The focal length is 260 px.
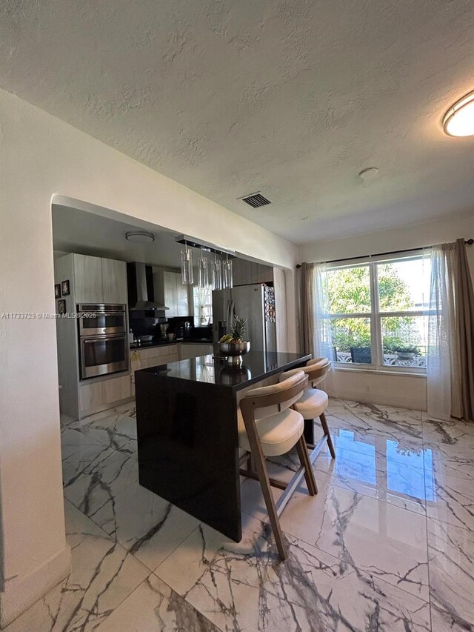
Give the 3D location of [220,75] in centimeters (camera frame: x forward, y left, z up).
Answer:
(120, 8, 111)

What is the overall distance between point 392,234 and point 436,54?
109 inches

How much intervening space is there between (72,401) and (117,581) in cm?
279

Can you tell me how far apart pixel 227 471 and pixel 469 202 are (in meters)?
3.56

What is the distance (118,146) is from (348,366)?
12.8 ft

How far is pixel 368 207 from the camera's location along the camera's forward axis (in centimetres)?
283

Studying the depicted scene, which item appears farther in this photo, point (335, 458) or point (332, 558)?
point (335, 458)

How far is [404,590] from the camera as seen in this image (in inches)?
48.6

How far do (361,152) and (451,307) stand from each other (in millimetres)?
2410

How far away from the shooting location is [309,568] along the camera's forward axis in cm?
135

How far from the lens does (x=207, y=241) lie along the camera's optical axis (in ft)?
8.02

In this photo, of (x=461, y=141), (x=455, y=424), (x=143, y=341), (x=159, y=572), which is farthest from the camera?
(x=143, y=341)

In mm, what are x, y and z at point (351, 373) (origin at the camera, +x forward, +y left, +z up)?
(3963, -1746, -870)

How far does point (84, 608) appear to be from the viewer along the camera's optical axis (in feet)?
3.90

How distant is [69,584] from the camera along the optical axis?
4.29 feet

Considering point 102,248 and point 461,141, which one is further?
point 102,248

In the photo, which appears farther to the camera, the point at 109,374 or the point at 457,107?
the point at 109,374

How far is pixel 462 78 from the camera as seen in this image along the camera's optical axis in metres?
1.26

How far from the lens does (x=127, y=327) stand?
4.14m

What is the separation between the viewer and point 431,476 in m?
2.07

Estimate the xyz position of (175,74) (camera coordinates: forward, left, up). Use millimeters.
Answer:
(1185, 279, 1101)

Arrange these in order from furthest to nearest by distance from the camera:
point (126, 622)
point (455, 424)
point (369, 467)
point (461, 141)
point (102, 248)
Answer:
point (102, 248), point (455, 424), point (369, 467), point (461, 141), point (126, 622)

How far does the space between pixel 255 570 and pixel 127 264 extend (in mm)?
4602
